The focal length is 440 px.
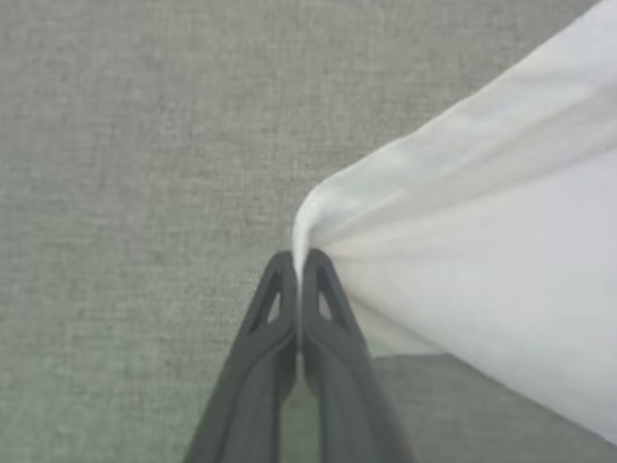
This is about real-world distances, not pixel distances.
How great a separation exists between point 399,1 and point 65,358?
15.2cm

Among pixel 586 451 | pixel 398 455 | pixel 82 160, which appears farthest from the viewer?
pixel 82 160

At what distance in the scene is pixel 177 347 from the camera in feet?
0.375

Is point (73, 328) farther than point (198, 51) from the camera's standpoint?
No

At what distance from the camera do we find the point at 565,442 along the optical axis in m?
0.104

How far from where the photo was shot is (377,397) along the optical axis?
0.067m

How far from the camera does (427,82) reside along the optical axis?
137 mm

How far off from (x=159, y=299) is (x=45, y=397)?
0.038 metres

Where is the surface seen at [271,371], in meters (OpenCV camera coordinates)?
(-0.006, 0.023, 0.073)

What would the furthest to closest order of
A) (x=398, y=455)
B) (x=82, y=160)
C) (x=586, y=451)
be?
(x=82, y=160), (x=586, y=451), (x=398, y=455)

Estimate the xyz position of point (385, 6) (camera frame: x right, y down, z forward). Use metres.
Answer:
(0.026, -0.077, 0.150)

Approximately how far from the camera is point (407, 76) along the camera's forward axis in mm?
138

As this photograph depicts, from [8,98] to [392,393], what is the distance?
0.153 m

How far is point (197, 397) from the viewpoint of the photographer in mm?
110

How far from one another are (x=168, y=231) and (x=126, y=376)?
0.131 ft

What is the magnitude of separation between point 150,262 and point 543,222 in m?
0.109

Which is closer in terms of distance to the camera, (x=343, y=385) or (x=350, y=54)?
(x=343, y=385)

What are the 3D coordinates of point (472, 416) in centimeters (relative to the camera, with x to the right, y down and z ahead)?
(4.0, 4.5, 10.6)

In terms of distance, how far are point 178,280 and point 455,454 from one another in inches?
3.25

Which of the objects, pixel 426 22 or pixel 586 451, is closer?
pixel 586 451

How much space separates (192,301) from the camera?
4.64 inches

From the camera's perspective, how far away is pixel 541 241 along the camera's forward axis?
117 mm

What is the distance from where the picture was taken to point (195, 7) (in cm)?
15.5
